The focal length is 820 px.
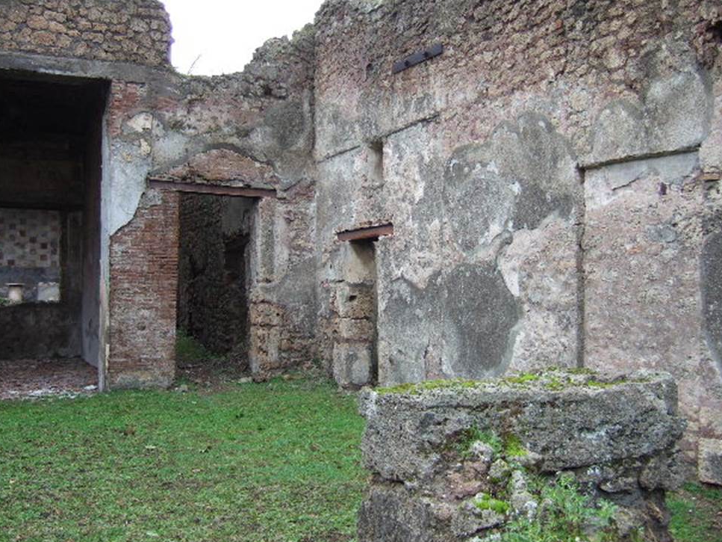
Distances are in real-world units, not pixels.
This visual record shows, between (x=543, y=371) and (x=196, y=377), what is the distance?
7234mm

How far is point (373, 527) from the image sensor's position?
288 cm

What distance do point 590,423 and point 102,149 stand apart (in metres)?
8.33

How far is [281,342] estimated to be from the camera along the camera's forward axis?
10098 mm

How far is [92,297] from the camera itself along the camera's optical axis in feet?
40.8

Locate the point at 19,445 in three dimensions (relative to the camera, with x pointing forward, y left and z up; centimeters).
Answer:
(620, 259, -133)

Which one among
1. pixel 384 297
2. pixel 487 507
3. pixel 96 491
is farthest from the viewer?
pixel 384 297

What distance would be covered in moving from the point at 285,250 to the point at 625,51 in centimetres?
539

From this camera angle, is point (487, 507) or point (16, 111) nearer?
point (487, 507)

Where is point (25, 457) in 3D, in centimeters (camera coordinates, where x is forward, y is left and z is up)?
(582, 239, -132)

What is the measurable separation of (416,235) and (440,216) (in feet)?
1.47

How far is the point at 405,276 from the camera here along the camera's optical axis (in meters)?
8.29

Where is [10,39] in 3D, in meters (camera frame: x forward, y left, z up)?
(8.87, 3.79, 2.51)

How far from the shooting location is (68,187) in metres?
13.3

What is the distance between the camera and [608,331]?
5.84 metres

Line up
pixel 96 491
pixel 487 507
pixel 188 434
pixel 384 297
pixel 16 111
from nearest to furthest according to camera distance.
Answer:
1. pixel 487 507
2. pixel 96 491
3. pixel 188 434
4. pixel 384 297
5. pixel 16 111

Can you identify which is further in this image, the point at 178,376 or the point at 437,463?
the point at 178,376

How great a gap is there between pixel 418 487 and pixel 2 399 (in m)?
7.16

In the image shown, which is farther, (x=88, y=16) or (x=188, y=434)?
(x=88, y=16)

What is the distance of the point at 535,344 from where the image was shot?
6.47 m

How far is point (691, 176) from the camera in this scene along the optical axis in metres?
5.25

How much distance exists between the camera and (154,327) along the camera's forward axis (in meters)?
9.38

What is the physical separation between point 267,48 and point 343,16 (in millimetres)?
1192
